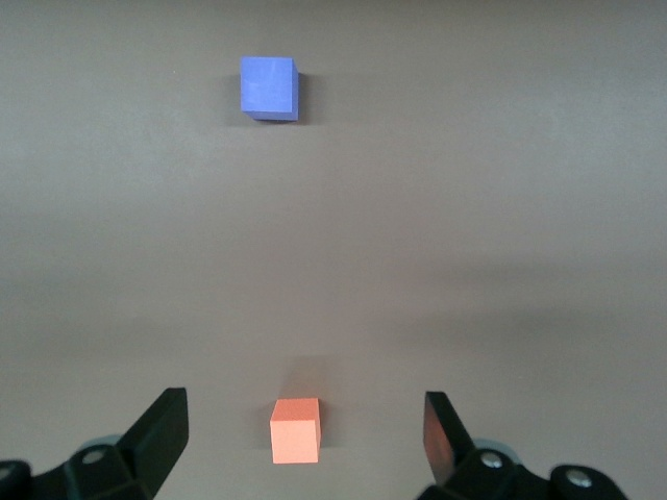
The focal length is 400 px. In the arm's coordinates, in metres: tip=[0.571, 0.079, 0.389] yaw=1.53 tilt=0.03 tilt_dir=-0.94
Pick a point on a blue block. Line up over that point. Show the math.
Blue block: at (269, 78)
Going straight down, the gripper lands at: (333, 256)
Gap right in the image ≈ -0.067 m
Gap up in the image ≈ 0.214 m
Image right, in the arm's axes = (cos(yaw), sin(yaw)) = (cos(1.53), sin(1.53)) = (0.041, 0.999)
Image up, in the arm's axes = (-sin(yaw), cos(yaw)) = (-0.999, 0.041)
Move = gap right * image right + gap up * image up = -0.067 * (0.041, 0.999) + 0.214 * (-0.999, 0.041) = (-0.217, -0.058) m
Target = tip + move = (0.571, 0.079) + (-0.217, -0.058) = (0.354, 0.021) m
Length of the move = sqrt((-0.217)^2 + (-0.058)^2) = 0.225 m
Lined up to begin with (within 0.02 m)? 0.225 >= 0.02, so no
